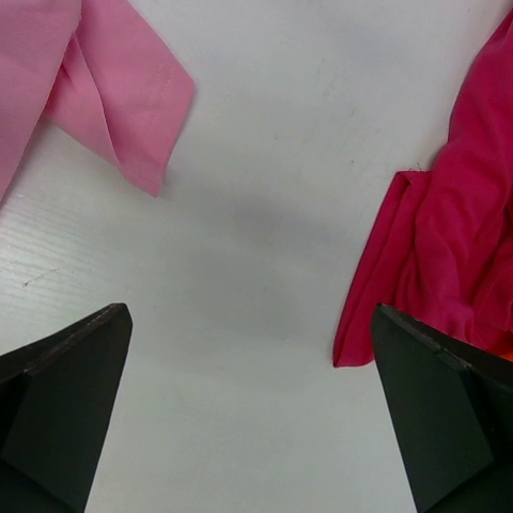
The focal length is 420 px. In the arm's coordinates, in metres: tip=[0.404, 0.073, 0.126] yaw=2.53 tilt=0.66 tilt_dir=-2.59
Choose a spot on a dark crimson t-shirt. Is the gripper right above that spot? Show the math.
Dark crimson t-shirt: at (486, 224)
Going straight down, the gripper lands at: (192, 240)
Error right in the picture ≈ 0.210 m
Error up in the picture ≈ 0.000 m
Picture right, in the arm's axes = (cos(yaw), sin(yaw)) = (cos(2.53), sin(2.53)) = (-0.819, 0.574)
Picture up, in the arm's axes = (-sin(yaw), cos(yaw)) = (-0.574, -0.819)
Move = error right × picture right + error up × picture up = 0.210 × (-0.819, 0.574) + 0.000 × (-0.574, -0.819) = (-0.172, 0.121) m
Goal = tip + move = (0.404, 0.073) + (-0.172, 0.121) = (0.232, 0.194) m
Length of the move = √((-0.172)² + 0.121²) = 0.210 m
Lined up (within 0.02 m)? 0.210 ≥ 0.02, so no
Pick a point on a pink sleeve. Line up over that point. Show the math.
Pink sleeve: at (128, 102)
Going straight down, the gripper lands at: (192, 240)
Error right in the picture ≈ -0.032 m
Error up in the picture ≈ 0.080 m
Picture right, in the arm's axes = (cos(yaw), sin(yaw)) = (cos(2.53), sin(2.53)) = (-0.819, 0.574)
Picture up, in the arm's axes = (-sin(yaw), cos(yaw)) = (-0.574, -0.819)
Move = error right × picture right + error up × picture up = -0.032 × (-0.819, 0.574) + 0.080 × (-0.574, -0.819) = (-0.020, -0.084) m
Goal = tip + move = (0.404, 0.073) + (-0.020, -0.084) = (0.384, -0.011) m
Length of the move = √((-0.020)² + (-0.084)²) = 0.086 m
Lined up to begin with (within 0.02 m)? 0.086 ≥ 0.02, so no
